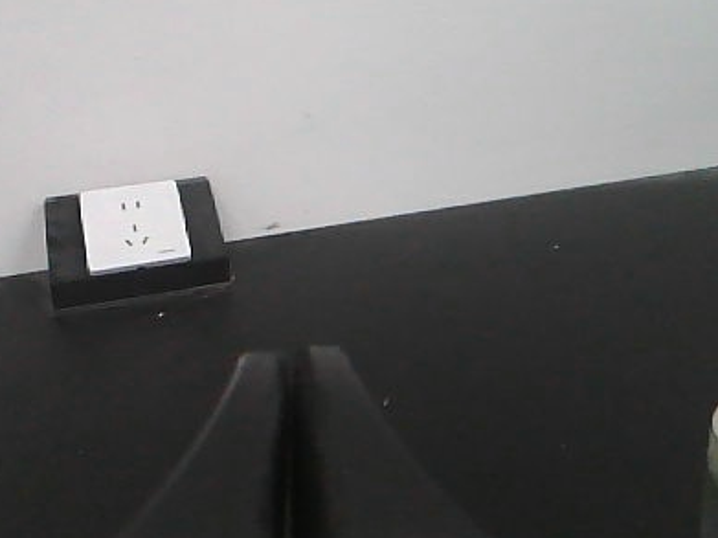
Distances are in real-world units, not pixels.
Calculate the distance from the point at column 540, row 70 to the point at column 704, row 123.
about 201 mm
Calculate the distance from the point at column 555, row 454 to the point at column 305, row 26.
about 432 mm
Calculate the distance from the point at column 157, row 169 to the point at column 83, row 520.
about 377 mm
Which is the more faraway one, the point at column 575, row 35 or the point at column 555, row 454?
the point at column 575, row 35
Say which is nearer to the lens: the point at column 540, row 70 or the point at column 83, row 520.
the point at column 83, row 520
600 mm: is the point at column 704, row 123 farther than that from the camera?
yes
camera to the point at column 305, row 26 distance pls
about 785 mm
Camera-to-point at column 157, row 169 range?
about 798 mm
